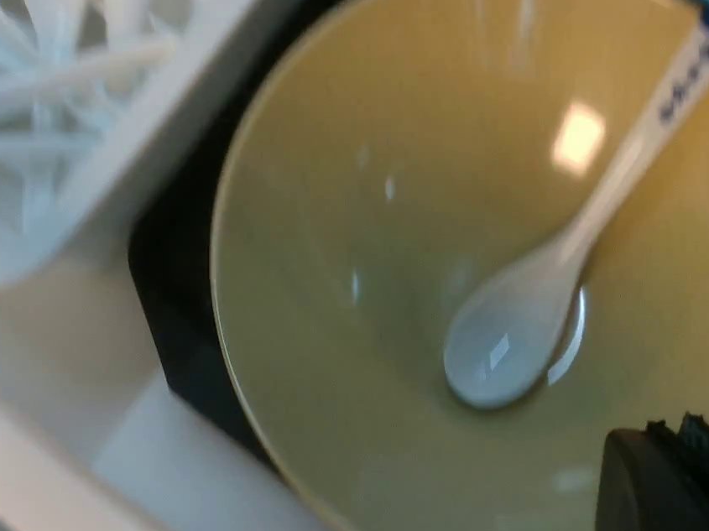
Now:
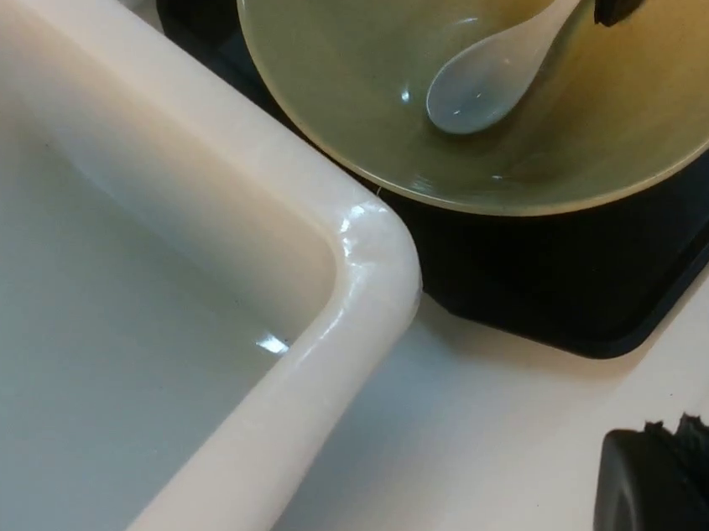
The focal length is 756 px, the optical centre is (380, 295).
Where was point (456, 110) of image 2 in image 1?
[481, 373]
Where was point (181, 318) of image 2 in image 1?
out of view
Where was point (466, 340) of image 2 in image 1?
out of view
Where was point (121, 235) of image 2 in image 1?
out of view
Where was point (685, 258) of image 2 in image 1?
out of view
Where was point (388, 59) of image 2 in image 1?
[396, 320]
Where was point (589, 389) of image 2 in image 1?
out of view
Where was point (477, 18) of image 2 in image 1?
[488, 251]
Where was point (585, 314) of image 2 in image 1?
out of view
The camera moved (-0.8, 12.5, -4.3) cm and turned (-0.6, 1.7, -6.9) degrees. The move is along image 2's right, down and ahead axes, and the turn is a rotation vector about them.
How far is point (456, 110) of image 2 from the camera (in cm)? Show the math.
In image 1: (481, 373)
Lens distortion: small
Without the rotation = (481, 373) rotated by (0.6, -1.7, 6.9) degrees = (449, 375)
Disparity in y = 375 - 110 = 265 px
Pixels from centre = 375 - 295 = 80 px
Depth = (focal length * move down - pixels from centre * move ahead) / disparity = (756 * 12.5 - 80 * (-4.3)) / 265 = (9450 - (-344)) / 265 = 9794 / 265 = 37.0 cm
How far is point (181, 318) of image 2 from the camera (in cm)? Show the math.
In image 1: out of view, so can't triangulate
Estimated depth: about 35.2 cm
